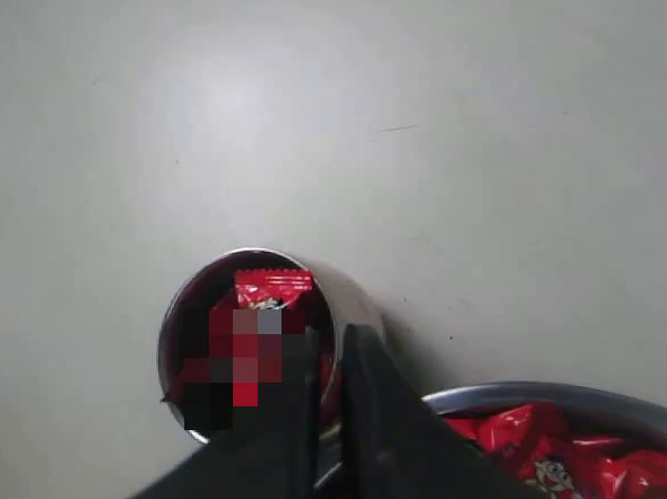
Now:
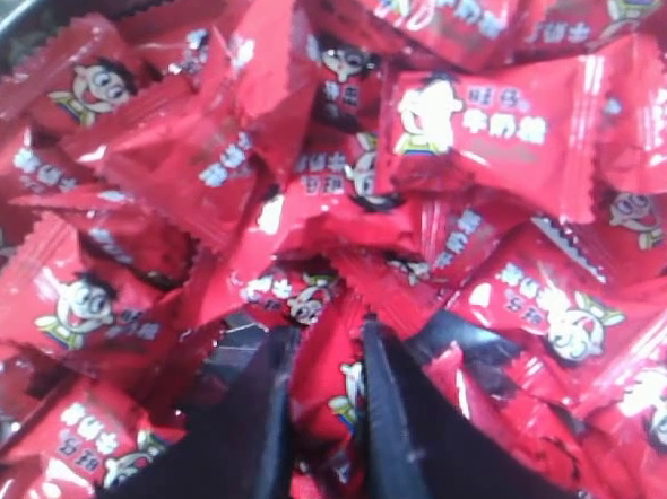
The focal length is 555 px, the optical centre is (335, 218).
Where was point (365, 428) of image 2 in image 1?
on the gripper
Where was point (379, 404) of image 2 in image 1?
on the gripper
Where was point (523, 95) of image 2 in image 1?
out of view
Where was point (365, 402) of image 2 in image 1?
on the gripper
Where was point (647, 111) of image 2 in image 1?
out of view
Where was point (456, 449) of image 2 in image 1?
on the gripper
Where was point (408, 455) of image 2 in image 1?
on the gripper
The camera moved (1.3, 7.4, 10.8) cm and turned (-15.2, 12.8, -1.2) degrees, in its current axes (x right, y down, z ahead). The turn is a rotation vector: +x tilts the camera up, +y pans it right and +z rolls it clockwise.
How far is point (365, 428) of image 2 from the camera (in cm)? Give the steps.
Same point in image 1: it moves with the camera, so can't triangulate
Depth by eye ≈ 10.1 cm
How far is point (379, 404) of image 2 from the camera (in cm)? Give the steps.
Same point in image 1: it moves with the camera, so can't triangulate
Depth by eye ≈ 9.1 cm
